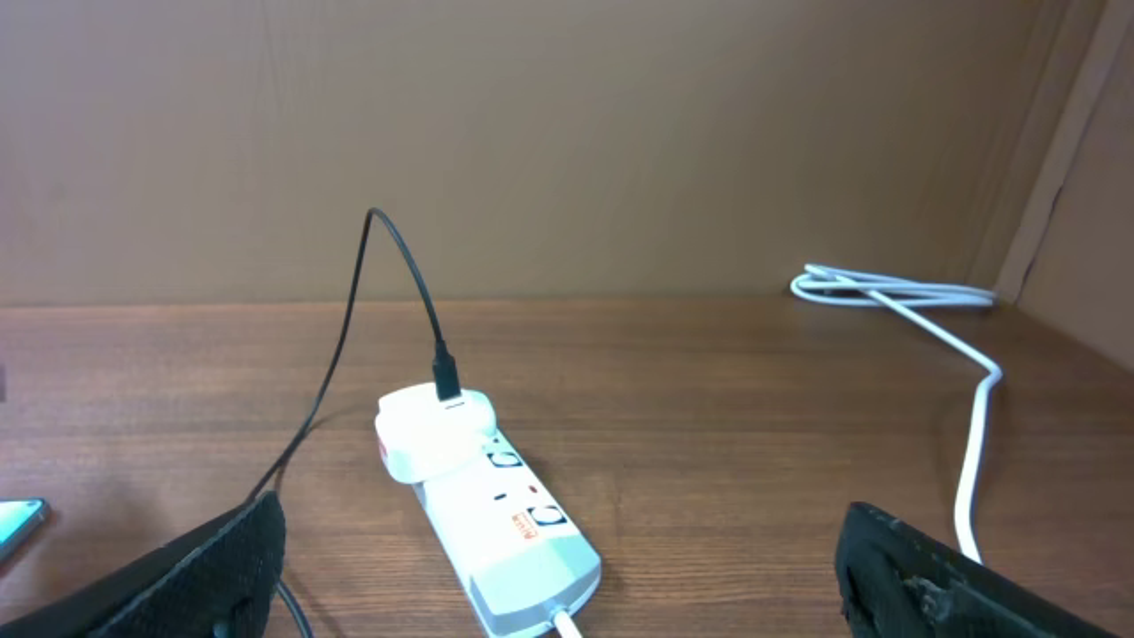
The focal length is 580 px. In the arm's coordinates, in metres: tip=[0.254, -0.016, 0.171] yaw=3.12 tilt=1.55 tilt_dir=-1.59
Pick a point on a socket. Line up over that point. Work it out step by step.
Socket: at (505, 521)
Where the gripper would land: below the picture
Offset right in the picture ≈ -0.029 m
Offset up in the picture ≈ 0.161 m
Picture right, in the arm's axes = (cos(yaw), sin(yaw)) = (cos(3.12), sin(3.12)) = (-1.000, 0.022)
Picture up, in the arm's axes = (-sin(yaw), cos(yaw)) = (-0.022, -1.000)
Move = offset right × picture right + offset up × picture up = -0.029 × (-1.000, 0.022) + 0.161 × (-0.022, -1.000) = (0.025, -0.162) m
New position = tip + move = (0.254, -0.016) + (0.025, -0.162) = (0.279, -0.178) m
Distance to move = √(0.025² + (-0.162)²) = 0.164 m
Lined up to begin with (within 0.02 m)? 0.164 ≥ 0.02, so no
